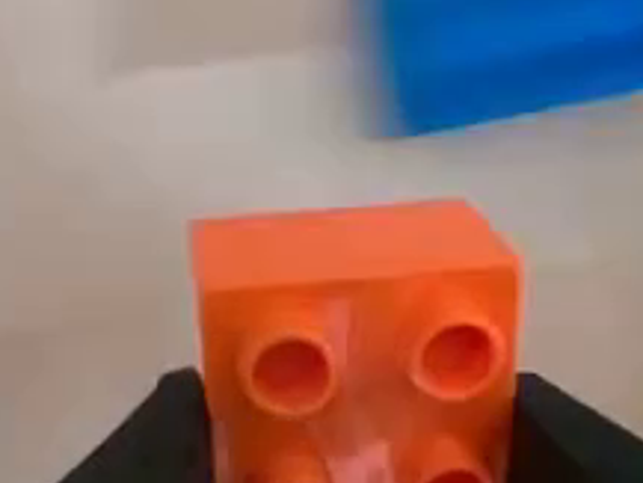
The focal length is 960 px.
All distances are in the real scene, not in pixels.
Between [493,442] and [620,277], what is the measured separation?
128mm

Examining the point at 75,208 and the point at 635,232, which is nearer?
the point at 75,208

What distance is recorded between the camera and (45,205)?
0.578 feet

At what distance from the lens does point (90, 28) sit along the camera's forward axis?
178mm

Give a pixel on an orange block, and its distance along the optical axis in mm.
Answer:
(360, 463), 94 mm

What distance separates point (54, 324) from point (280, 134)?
0.187 ft

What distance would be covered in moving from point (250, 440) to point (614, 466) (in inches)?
1.30

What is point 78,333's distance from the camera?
0.179 metres

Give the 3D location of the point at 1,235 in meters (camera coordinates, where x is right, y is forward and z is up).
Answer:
(-0.060, 0.174, 0.001)

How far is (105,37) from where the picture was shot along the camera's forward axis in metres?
0.179

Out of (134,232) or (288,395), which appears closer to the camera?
(288,395)

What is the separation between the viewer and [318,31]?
191 millimetres

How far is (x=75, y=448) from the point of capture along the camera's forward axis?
0.180 metres

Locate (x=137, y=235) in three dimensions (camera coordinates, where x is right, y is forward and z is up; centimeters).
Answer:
(-3.6, 18.2, 0.1)

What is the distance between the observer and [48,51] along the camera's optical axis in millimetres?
175

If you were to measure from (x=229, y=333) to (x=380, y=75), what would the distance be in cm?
11.7

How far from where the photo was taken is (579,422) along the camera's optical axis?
0.303 ft
